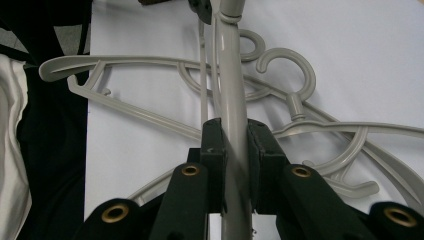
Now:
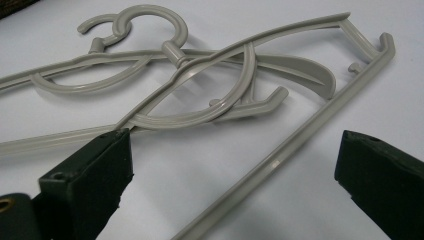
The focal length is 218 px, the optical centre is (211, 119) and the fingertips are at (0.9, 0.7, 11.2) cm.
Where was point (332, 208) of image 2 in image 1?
out of view
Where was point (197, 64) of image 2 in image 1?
[310, 125]
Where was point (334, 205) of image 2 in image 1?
out of view
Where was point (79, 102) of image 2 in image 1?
[199, 100]
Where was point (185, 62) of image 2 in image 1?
[301, 119]
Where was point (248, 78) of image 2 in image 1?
[348, 159]
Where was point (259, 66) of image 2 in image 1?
[363, 150]
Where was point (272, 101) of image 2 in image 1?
[359, 190]
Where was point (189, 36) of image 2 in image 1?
[313, 93]
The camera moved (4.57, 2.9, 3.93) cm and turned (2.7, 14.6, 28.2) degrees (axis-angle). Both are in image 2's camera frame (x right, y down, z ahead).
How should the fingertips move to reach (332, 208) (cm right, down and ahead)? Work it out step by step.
In image 1: out of view, so can't triangulate
Estimated depth ~ 13.8 cm
Right of the camera = (x - centre x) * depth / focal length = (332 - 211) * 13.8 / 218 = 7.7 cm
Down from the camera = (y - centre y) * depth / focal length = (208 - 119) * 13.8 / 218 = 5.6 cm
From the fingertips = (right, down, depth) - fingertips = (7.7, 5.6, 13.8) - (0.9, 0.7, 11.2) = (6.8, 4.9, 2.6) cm
Between the fingers? no
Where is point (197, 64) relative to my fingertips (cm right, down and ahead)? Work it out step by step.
In image 1: (310, 125)
Lens distortion: small
Without the rotation = (310, 125) rotated by (-2.7, -14.6, -28.2) degrees = (245, 103)
Shift in x = 245 - 197 = 48 px
Pixels from centre = 245 - 211 = 34 px
Depth = (focal length * move right - pixels from centre * move ahead) / shift = (218 * 4.57 - 34 * 3.93) / 48 = (996.26 - 133.62) / 48 = 862.64 / 48 = 18.0 cm
Right of the camera = (x - centre x) * depth / focal length = (197 - 211) * 18.0 / 218 = -1.2 cm
Down from the camera = (y - centre y) * depth / focal length = (64 - 119) * 18.0 / 218 = -4.5 cm
From the fingertips = (right, down, depth) - fingertips = (-1.2, -4.5, 18.0) - (0.9, 0.7, 11.2) = (-2.1, -5.2, 6.8) cm
Between the fingers? no
